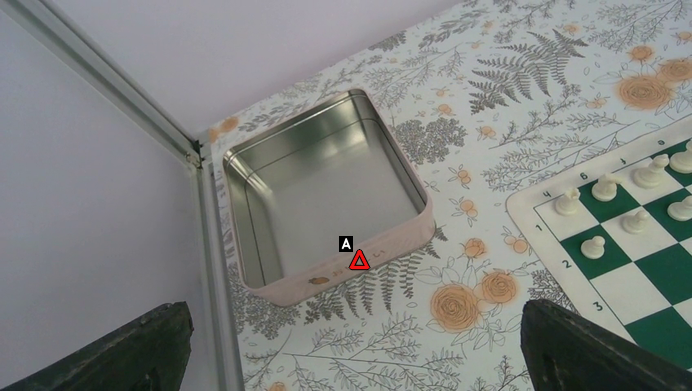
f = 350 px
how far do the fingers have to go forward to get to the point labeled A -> 7.4 in
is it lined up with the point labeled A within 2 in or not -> nope
